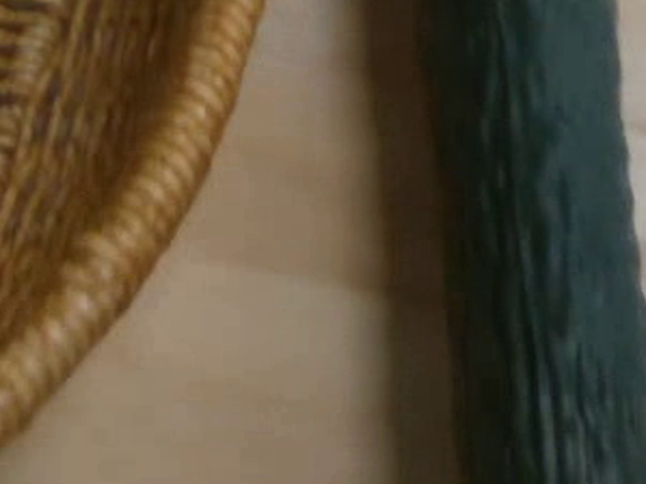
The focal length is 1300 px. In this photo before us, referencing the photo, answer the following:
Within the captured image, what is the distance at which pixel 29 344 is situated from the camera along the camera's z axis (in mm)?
181

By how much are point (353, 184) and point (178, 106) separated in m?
0.081

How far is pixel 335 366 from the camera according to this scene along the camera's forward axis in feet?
0.860

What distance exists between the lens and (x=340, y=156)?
27.9 cm

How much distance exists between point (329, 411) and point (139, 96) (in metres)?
0.072

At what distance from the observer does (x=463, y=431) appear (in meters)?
0.242

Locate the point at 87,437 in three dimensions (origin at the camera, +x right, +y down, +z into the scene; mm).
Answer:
(-46, 38, 253)

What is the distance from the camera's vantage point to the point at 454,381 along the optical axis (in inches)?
9.75

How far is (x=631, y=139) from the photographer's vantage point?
285 millimetres

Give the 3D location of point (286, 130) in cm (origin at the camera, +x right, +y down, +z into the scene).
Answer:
(-0.8, -2.4, 28.0)

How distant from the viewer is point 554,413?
0.229 metres

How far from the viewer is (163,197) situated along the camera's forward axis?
0.635ft

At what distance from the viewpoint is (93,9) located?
0.877 feet

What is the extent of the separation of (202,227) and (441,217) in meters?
0.049

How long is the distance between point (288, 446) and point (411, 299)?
40 mm

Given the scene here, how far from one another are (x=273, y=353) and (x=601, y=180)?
0.238ft

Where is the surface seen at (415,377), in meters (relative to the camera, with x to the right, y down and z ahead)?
(0.019, 0.027, 0.263)

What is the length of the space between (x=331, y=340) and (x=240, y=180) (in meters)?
0.039
